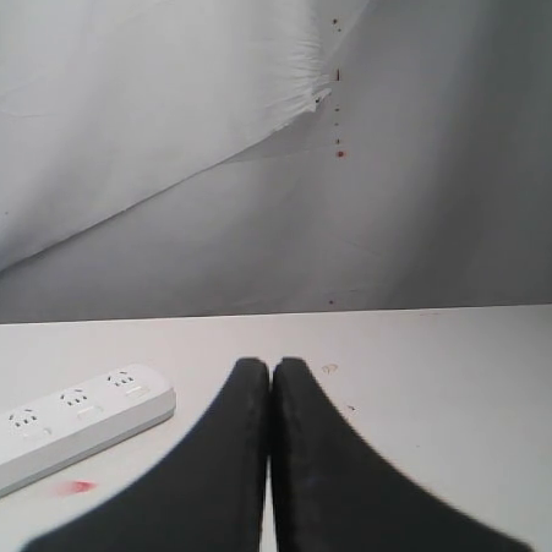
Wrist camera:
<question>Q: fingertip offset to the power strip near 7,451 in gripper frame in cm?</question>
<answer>left by 18.5 cm / down by 21.0 cm / forward by 27.1 cm</answer>
